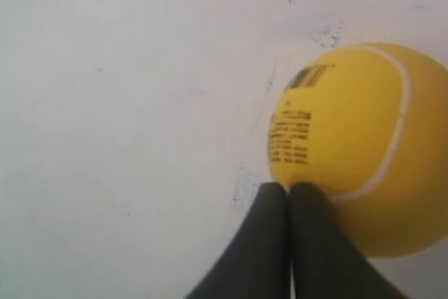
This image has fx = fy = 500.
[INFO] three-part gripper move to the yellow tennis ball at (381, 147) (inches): right 1; up 1; forward 0
